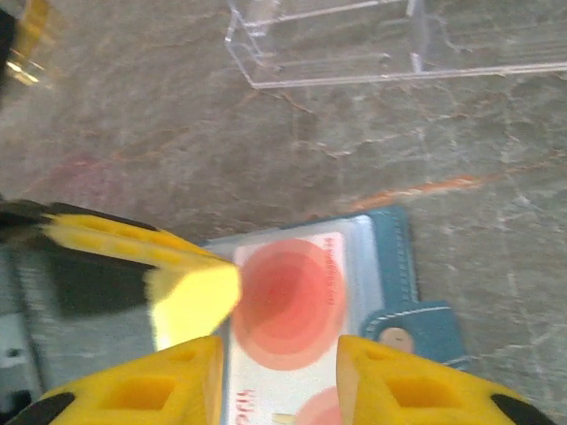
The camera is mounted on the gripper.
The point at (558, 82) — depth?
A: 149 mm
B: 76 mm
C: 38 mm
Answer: A
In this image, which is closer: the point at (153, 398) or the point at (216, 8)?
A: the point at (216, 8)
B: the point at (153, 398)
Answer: B
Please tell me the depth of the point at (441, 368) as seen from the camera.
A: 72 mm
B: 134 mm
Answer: A
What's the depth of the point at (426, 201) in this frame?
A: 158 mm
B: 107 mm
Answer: A
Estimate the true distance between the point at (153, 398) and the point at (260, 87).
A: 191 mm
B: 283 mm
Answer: A
